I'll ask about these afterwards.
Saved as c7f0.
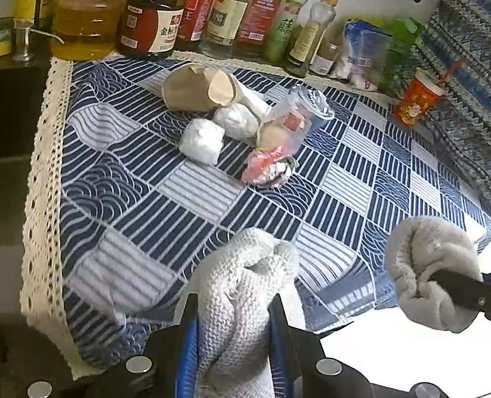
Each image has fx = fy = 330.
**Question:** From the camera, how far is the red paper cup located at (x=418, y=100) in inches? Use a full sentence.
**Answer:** In camera coordinates, the red paper cup located at (x=418, y=100) has a depth of 26 inches.

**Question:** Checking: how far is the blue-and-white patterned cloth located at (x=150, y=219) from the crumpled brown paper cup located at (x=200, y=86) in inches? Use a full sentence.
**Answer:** The Euclidean distance from the blue-and-white patterned cloth located at (x=150, y=219) to the crumpled brown paper cup located at (x=200, y=86) measures 7 inches.

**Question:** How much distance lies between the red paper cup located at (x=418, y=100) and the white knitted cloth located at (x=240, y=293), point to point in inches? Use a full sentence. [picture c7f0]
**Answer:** The white knitted cloth located at (x=240, y=293) lies at a distance from the red paper cup located at (x=418, y=100) of about 29 inches.

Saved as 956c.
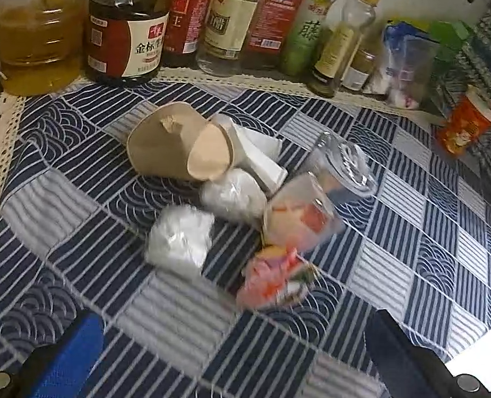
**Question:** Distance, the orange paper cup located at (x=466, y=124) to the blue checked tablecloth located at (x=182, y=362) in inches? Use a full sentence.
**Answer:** The straight-line distance between the orange paper cup located at (x=466, y=124) and the blue checked tablecloth located at (x=182, y=362) is 24 inches.

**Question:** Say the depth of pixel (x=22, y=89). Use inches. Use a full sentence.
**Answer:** The distance between the lens and pixel (x=22, y=89) is 12 inches.

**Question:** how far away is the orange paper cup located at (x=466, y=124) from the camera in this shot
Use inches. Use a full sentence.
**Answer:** From the viewpoint of this photo, the orange paper cup located at (x=466, y=124) is 20 inches away.

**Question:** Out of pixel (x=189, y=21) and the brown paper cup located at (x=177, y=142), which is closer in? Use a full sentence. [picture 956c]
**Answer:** Checking pixel (x=189, y=21) against the brown paper cup located at (x=177, y=142), the one with less depth is the brown paper cup located at (x=177, y=142).

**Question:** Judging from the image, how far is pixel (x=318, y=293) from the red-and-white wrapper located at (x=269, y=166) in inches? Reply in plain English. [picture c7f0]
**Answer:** Straight-line distance, pixel (x=318, y=293) to the red-and-white wrapper located at (x=269, y=166): 6 inches.

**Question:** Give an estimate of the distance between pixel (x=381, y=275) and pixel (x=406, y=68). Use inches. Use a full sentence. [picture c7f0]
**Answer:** A straight line from pixel (x=381, y=275) to pixel (x=406, y=68) would be 27 inches long.

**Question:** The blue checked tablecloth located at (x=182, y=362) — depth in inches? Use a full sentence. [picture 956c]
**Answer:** The z-distance from the camera to the blue checked tablecloth located at (x=182, y=362) is 8 inches.

